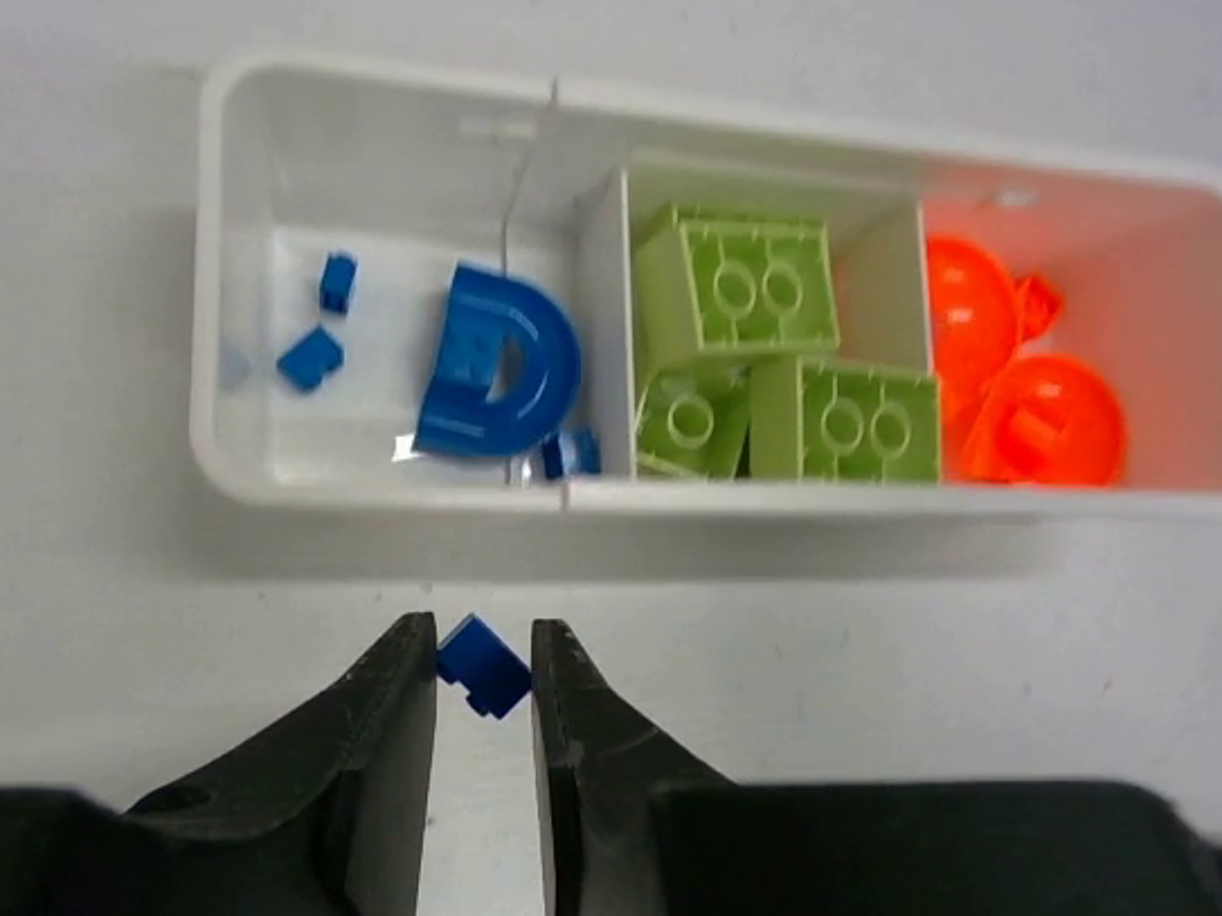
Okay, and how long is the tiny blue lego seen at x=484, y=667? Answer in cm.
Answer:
1.8 centimetres or so.
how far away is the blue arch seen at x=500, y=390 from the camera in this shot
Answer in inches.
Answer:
The depth is 9.5 inches.
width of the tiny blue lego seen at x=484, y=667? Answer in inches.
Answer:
The tiny blue lego seen at x=484, y=667: about 0.4 inches.
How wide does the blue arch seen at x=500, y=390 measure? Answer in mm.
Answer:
My estimate is 39 millimetres.
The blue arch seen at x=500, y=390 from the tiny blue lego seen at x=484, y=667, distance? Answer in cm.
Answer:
Somewhere around 11.0 centimetres.
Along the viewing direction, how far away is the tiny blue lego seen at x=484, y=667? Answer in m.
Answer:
About 0.151 metres from the camera.
